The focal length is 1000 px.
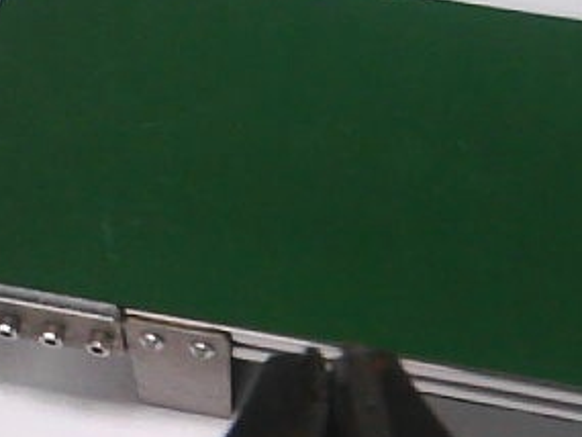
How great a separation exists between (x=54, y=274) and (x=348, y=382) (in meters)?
0.216

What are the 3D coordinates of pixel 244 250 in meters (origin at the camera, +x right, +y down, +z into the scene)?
(-0.015, 0.010, 0.318)

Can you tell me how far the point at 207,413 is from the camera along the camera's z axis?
361 millimetres

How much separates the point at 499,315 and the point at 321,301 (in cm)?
5.5

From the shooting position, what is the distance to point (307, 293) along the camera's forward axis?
31.2 cm

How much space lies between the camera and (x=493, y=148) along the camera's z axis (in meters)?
0.342

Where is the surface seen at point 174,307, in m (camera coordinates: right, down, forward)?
(-0.035, 0.027, 0.307)

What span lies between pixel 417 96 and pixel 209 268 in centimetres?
10.0

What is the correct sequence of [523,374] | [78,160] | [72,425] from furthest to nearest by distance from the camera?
1. [72,425]
2. [78,160]
3. [523,374]

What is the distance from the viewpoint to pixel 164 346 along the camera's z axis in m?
0.315

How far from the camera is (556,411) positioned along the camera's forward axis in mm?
310

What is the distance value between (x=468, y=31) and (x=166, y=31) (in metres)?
0.111

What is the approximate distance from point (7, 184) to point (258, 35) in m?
0.104

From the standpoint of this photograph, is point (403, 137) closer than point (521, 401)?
No

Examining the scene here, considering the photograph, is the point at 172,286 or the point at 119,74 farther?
the point at 119,74

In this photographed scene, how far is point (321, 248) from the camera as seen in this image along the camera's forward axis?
1.050 ft

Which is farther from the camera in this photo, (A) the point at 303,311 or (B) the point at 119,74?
(B) the point at 119,74

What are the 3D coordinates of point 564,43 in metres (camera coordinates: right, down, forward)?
(0.102, -0.065, 0.367)

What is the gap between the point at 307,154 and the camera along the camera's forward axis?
339 mm

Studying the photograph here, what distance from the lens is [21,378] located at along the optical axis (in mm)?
366

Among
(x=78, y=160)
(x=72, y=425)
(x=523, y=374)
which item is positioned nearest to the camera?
(x=523, y=374)

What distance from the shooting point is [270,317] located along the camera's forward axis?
12.07 inches

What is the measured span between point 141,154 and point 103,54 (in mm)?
46
